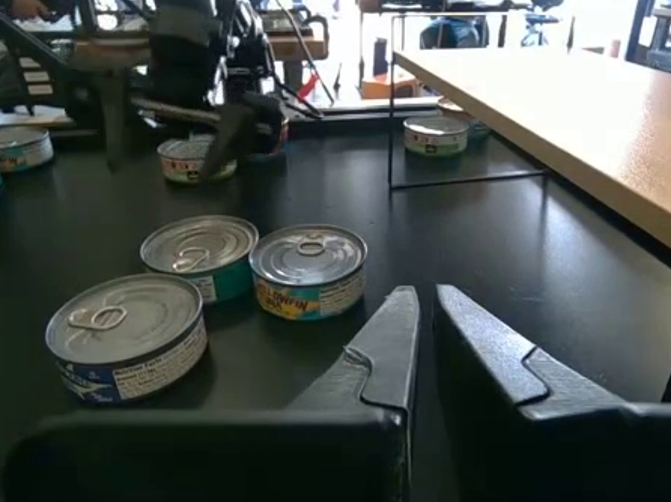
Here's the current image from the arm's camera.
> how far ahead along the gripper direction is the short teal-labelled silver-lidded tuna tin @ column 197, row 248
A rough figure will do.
24 centimetres
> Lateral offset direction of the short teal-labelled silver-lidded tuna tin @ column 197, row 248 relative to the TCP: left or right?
left
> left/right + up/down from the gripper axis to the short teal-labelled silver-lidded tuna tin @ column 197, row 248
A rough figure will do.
left 15 centimetres, then down 8 centimetres
